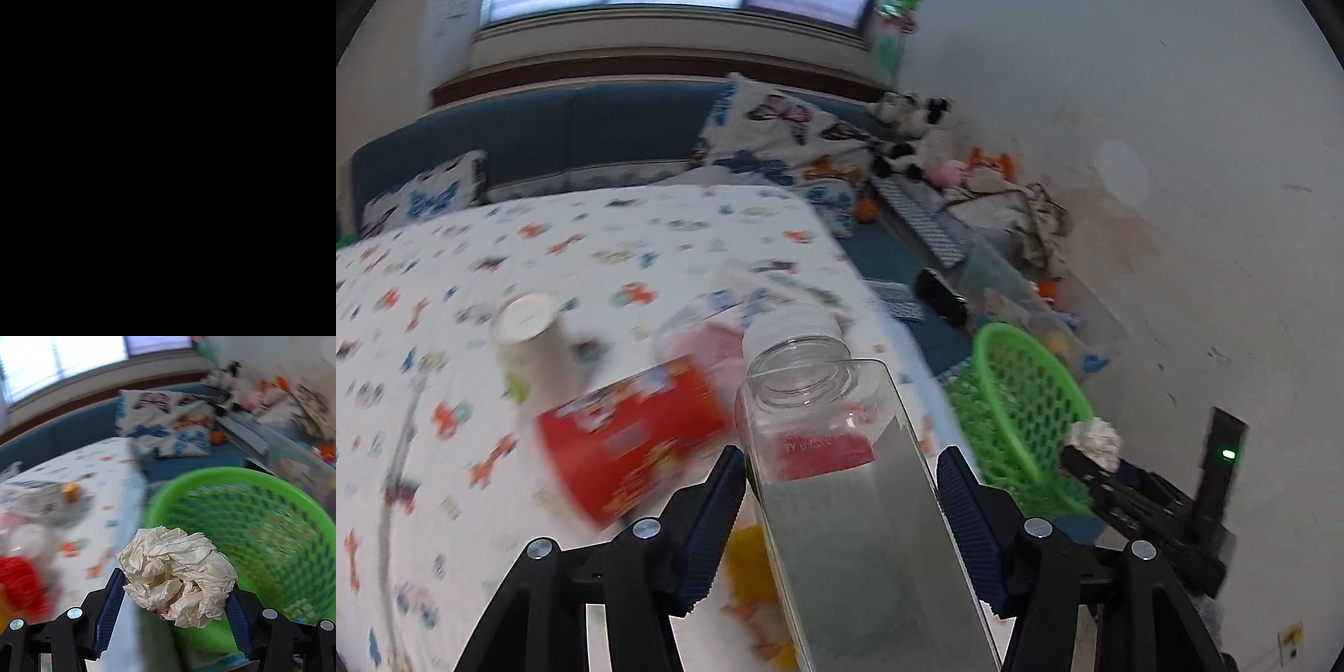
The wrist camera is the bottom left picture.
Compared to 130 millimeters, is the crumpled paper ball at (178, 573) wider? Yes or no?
No

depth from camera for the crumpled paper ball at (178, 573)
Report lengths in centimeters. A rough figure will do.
10 centimeters, roughly.

